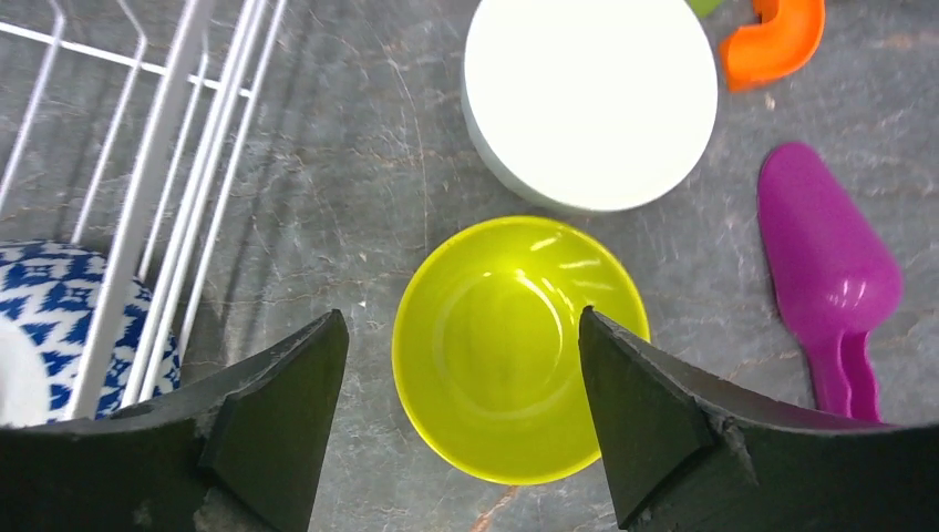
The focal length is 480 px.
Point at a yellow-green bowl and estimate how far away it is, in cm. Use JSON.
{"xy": [520, 346], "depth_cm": 24.3}
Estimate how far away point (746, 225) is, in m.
0.29
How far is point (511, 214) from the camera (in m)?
0.26
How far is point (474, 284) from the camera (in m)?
0.24
